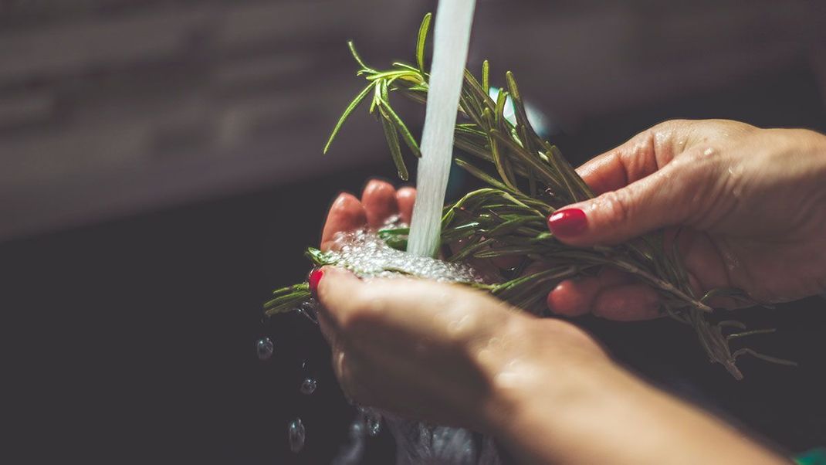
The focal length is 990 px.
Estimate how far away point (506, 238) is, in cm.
36.5
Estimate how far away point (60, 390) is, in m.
0.490
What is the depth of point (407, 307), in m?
0.322
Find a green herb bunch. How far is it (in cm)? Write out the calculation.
Pixel: (524, 208)
Edge pixels: (355, 100), (785, 361)
Size in the image = sqrt((785 - 355)^2 + (361 - 100)^2) = 503 px
True size: about 18.5 cm
Depth = focal length * true size / size in the image = 990 * 18.5 / 503 = 36.4 cm
